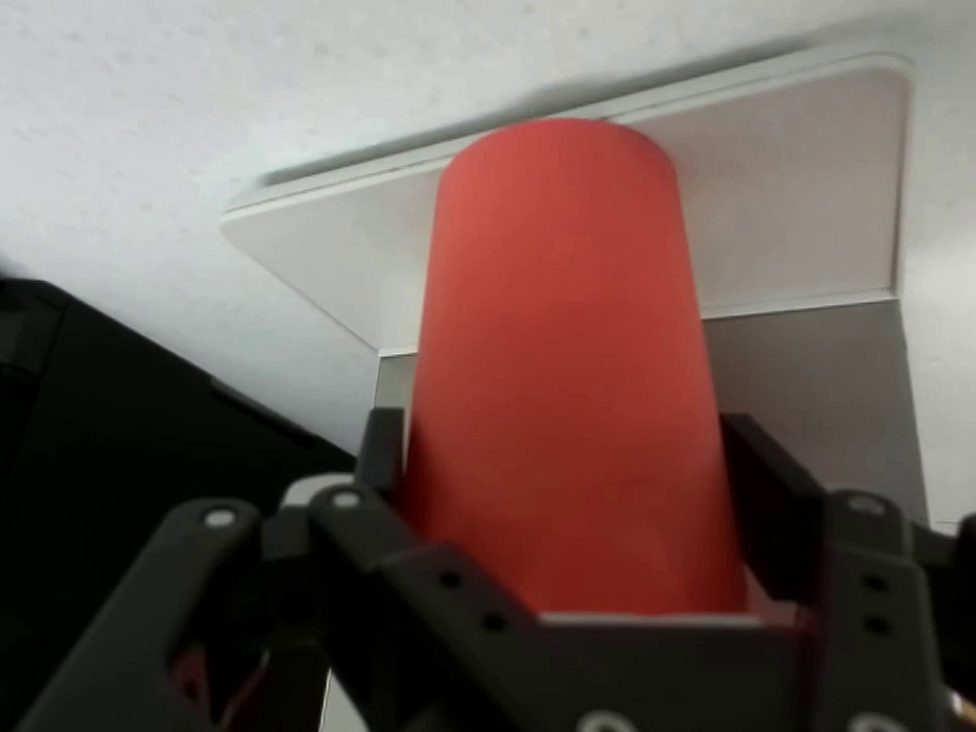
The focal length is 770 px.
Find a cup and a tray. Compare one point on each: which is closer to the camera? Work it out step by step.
Cup: pixel (563, 329), depth ≈ 15.0 cm
Tray: pixel (792, 183), depth ≈ 18.2 cm
Comparison: 15.0 < 18.2
Answer: cup
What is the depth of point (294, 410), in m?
0.451
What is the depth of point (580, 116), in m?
0.177
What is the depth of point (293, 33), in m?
0.187
